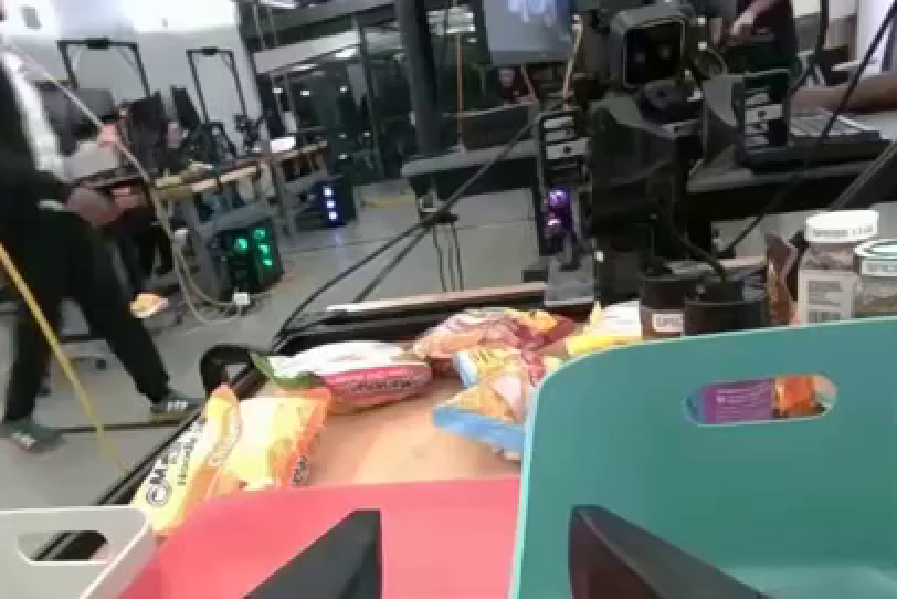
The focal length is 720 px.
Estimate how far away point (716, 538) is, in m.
0.331
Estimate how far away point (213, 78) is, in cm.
529.3
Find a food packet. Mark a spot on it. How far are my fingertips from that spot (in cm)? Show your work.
Where the fingertips would meet: pixel (470, 530), depth ≈ 11.0 cm
Food packet: pixel (370, 374), depth ≈ 60.4 cm
Forward = object depth - fingertip depth = 60.4 - 11.0 = 49.4 cm
Right of the fingertips ≈ -3.8 cm
Down from the fingertips ≈ -4.5 cm
Total distance = sqrt(forward^2 + right^2 + down^2) = sqrt(49.4^2 + (-3.8)^2 + (-4.5)^2) = 49.7 cm
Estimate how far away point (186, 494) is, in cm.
46.9
